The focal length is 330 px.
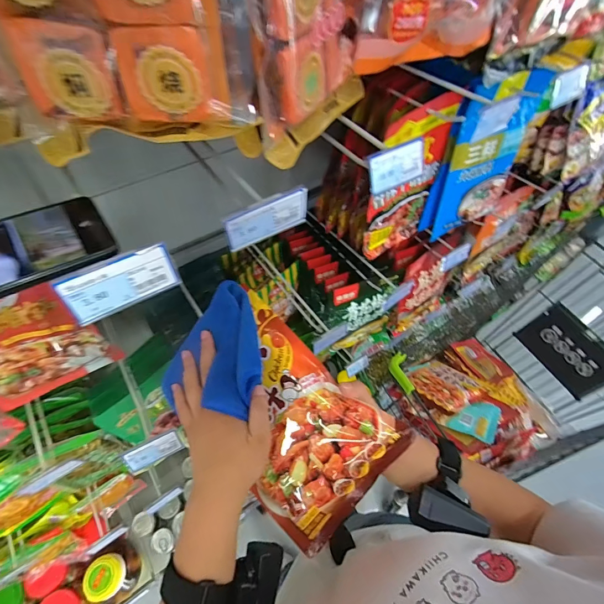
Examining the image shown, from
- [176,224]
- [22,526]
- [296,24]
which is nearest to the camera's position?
[296,24]

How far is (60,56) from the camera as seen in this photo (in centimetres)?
20.8

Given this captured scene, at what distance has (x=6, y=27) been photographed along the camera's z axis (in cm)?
19.8

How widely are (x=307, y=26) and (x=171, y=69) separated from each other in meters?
0.112

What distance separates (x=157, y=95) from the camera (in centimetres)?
23.3

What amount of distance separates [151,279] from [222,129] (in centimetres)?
13.5

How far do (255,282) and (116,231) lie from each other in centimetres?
32.3

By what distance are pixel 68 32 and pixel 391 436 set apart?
0.394m

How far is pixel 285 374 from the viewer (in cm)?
35.0

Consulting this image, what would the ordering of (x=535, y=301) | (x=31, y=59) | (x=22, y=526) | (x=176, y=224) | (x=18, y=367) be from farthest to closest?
(x=535, y=301), (x=22, y=526), (x=176, y=224), (x=18, y=367), (x=31, y=59)

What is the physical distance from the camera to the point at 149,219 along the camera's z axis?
651 mm

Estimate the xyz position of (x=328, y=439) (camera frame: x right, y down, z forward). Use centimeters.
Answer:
(2.7, 14.0, 33.9)

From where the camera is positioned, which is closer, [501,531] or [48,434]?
[501,531]

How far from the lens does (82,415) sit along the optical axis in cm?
62.2

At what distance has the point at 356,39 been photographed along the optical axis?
324mm

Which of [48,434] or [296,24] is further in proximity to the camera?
[48,434]

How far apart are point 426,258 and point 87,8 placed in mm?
772

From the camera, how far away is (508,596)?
190mm

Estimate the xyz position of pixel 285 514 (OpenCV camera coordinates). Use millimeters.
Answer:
(-17, 221, 347)

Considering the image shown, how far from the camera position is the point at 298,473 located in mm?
343

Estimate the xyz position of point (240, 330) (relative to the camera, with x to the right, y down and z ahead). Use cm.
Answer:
(-6.2, 2.9, 33.4)

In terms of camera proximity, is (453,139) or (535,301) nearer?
(453,139)

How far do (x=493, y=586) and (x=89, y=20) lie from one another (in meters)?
0.415
